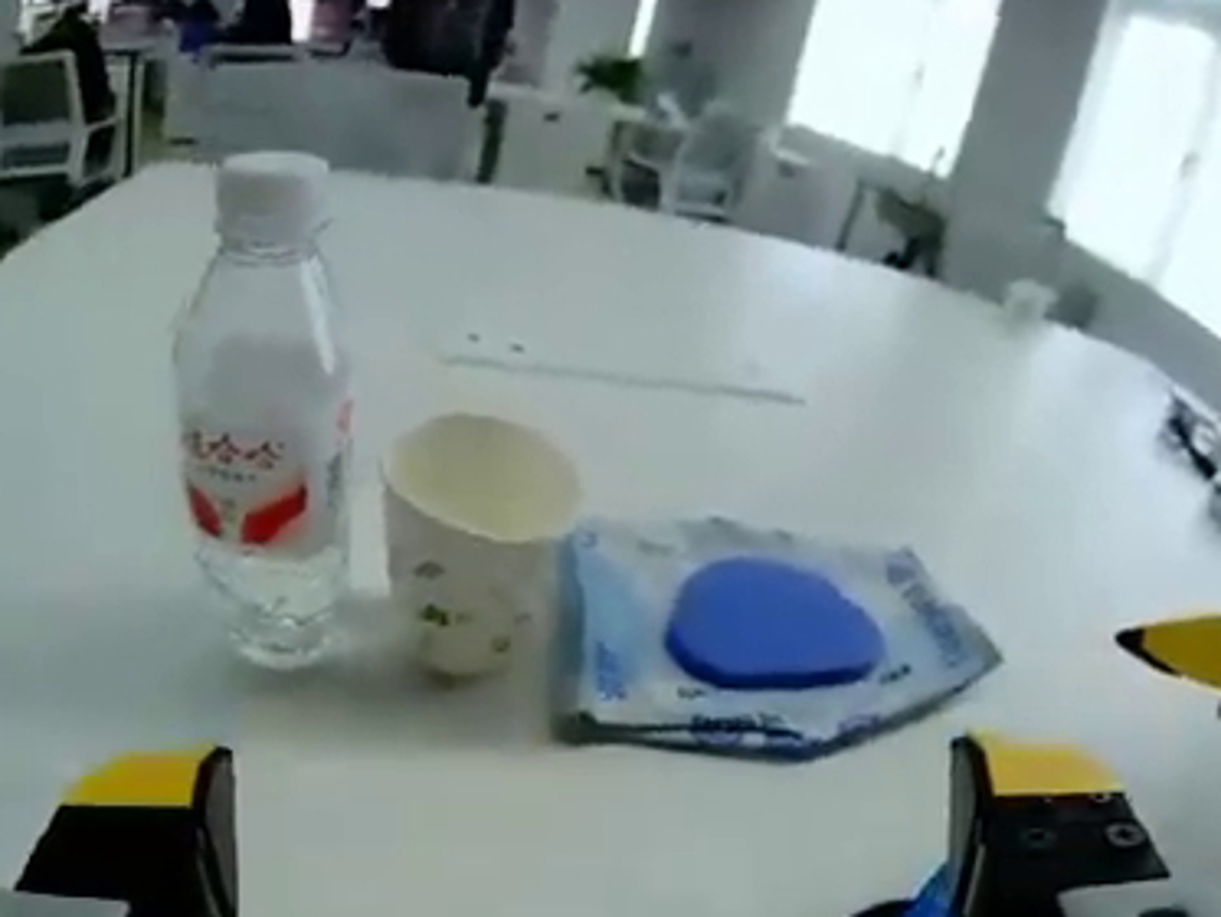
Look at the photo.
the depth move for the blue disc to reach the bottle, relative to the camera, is closer
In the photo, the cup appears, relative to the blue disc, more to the left.
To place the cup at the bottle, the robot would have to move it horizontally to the left in the image.
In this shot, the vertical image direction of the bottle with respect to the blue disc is up.
